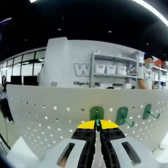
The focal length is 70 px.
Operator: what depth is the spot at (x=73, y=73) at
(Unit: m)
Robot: ~2.589 m.
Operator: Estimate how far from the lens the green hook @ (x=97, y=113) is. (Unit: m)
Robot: ~0.125 m.
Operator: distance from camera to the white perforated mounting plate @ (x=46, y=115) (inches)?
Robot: ~5.1 in.
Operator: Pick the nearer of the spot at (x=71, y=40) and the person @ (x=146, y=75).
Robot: The person @ (x=146, y=75).
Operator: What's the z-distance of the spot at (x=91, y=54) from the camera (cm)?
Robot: ~251.3 cm.
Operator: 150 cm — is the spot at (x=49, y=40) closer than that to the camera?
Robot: No.
